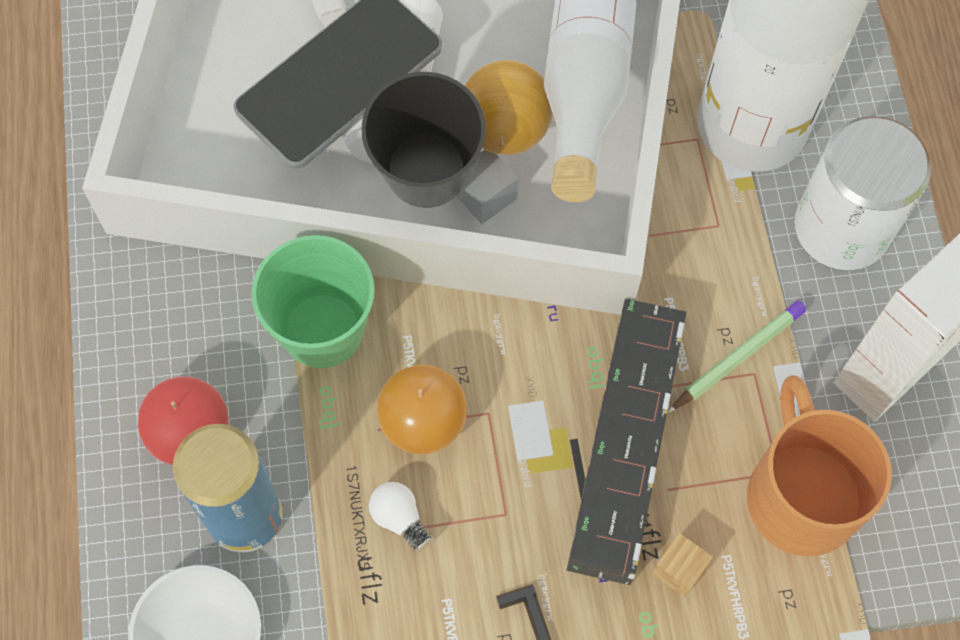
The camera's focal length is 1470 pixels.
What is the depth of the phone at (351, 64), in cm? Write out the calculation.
Real span ≈ 15.5 cm
Opposite edges: (261, 140), (413, 13)
Apparent span = √((413 − 261)² + (140 − 13)²) = 198 px
Depth = focal length × real span ÷ apparent span = 1470 × 15.5 ÷ 198 = 115.1 cm
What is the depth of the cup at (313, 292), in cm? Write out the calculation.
Real span ≈ 8.8 cm
Opposite edges: (272, 251), (360, 339)
Apparent span = √((360 − 272)² + (339 − 251)²) = 124 px
Depth = focal length × real span ÷ apparent span = 1470 × 8.8 ÷ 124 = 104.3 cm
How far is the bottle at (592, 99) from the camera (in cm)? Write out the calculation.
Real span ≈ 5.1 cm
Opposite edges: (547, 94), (620, 102)
Apparent span = √((620 − 547)² + (102 − 94)²) = 73 px
Depth = focal length × real span ÷ apparent span = 1470 × 5.1 ÷ 73 = 102.7 cm
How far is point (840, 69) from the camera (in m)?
1.171
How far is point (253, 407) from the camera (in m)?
1.061
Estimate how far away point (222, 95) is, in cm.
115.1
